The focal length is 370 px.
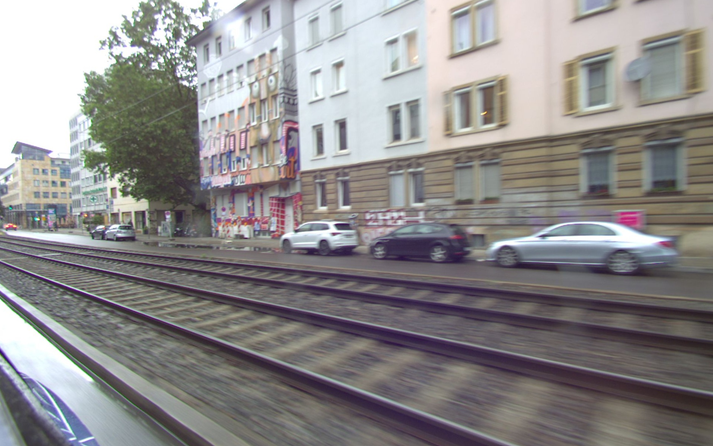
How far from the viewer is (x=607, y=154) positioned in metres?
13.7

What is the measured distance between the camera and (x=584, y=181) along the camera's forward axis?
1406 centimetres

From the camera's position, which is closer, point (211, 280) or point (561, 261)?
point (211, 280)

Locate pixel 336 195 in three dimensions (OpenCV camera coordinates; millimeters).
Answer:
(-1187, -1570, 21795)

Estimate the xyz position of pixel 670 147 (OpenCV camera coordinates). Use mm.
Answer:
(10442, -2417, 12507)

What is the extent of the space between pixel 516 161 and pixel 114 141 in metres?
31.5

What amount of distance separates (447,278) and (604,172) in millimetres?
9348

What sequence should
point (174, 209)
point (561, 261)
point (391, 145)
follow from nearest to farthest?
point (561, 261) < point (391, 145) < point (174, 209)

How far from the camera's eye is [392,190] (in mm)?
19314

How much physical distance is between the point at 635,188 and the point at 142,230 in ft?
161

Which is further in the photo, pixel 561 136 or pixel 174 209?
pixel 174 209

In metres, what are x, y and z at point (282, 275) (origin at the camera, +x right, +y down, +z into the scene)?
(-1.99, 1.40, 10.04)

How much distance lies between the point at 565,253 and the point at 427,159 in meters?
8.38

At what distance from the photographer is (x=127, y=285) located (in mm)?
9465

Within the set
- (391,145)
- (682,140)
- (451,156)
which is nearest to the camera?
(682,140)

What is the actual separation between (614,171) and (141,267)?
17.3 m

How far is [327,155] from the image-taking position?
2195 cm

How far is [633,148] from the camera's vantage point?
42.0 ft

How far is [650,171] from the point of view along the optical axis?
12842 millimetres

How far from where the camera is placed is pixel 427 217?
58.5ft

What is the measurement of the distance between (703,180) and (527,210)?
205 inches

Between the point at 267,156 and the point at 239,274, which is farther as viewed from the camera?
the point at 267,156

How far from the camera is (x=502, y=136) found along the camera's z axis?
15.4 m
